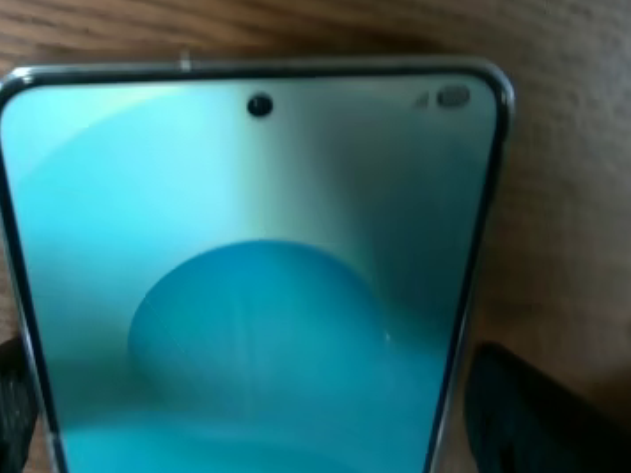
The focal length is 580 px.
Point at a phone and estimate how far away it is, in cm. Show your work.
Position in the image: (241, 201)
Endpoints: (11, 269), (472, 269)
Size in the image = 472 - 11 = 461 px
Real size: about 6.6 cm
Depth = focal length * real size / size in the image = 580 * 6.6 / 461 = 8.3 cm
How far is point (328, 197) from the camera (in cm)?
7.8
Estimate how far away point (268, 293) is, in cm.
8.2
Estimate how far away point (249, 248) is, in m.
0.079
